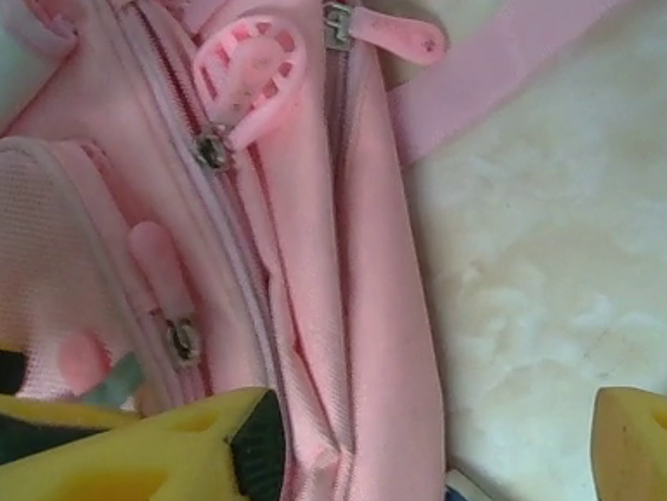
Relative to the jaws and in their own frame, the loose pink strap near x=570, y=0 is 4 centimeters right, 3 centimeters up and 13 centimeters forward.
